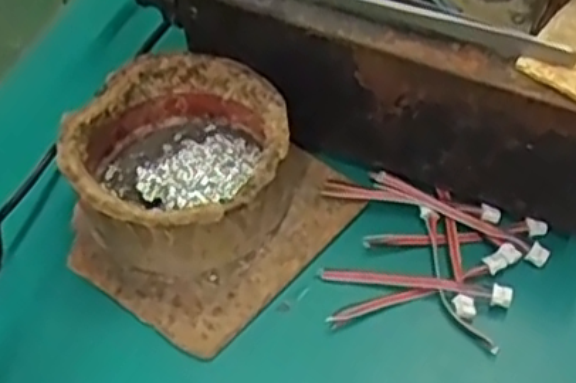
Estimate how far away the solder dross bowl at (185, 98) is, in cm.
32.5
